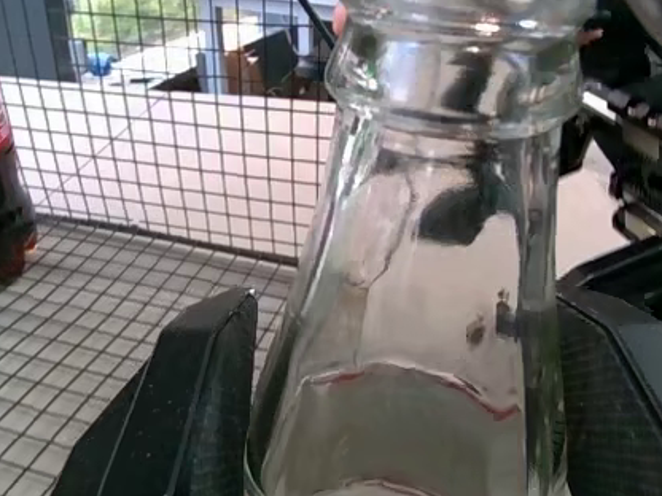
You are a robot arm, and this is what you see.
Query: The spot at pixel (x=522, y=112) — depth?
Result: The depth is 7.6 cm.
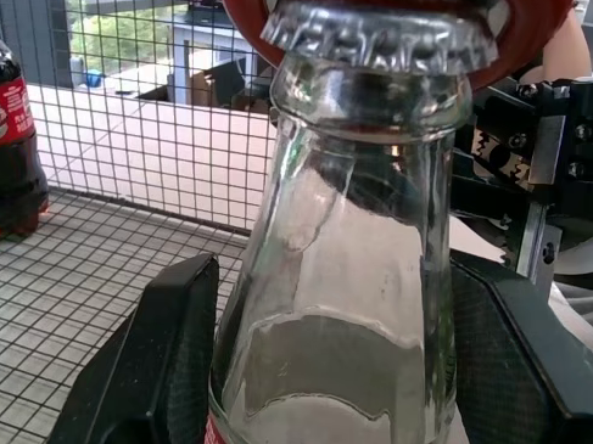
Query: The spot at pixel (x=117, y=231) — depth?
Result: The depth is 33.0 cm.
